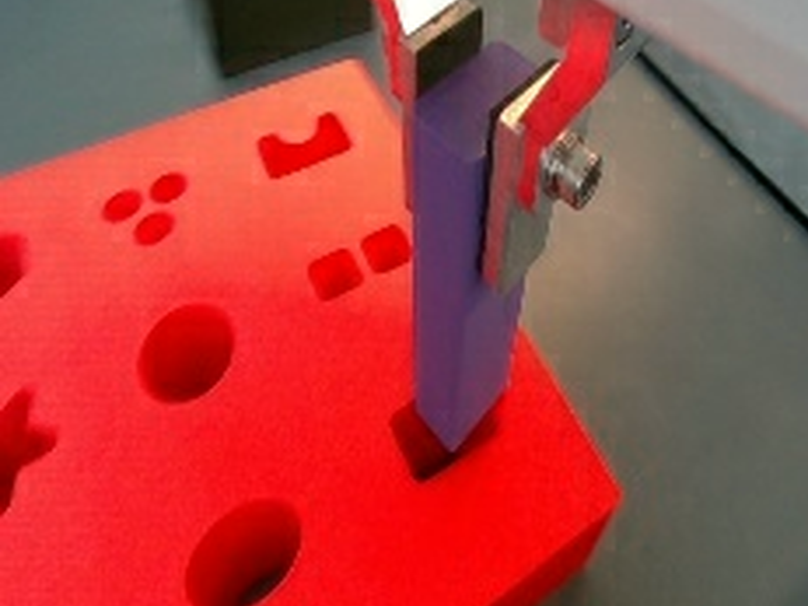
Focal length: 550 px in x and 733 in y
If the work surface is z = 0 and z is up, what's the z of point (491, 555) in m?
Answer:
0.049 meters.
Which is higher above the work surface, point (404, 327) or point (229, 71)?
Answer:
Point (404, 327).
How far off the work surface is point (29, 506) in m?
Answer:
0.052 meters.
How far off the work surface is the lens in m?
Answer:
0.227 meters.
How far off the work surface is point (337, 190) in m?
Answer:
0.050 meters.
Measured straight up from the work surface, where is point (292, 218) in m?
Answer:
0.051 meters.
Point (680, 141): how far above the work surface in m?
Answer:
0.000 meters.
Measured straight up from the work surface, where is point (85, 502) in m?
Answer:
0.051 meters.
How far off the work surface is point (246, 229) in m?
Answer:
0.051 meters.
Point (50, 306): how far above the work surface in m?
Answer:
0.052 meters.
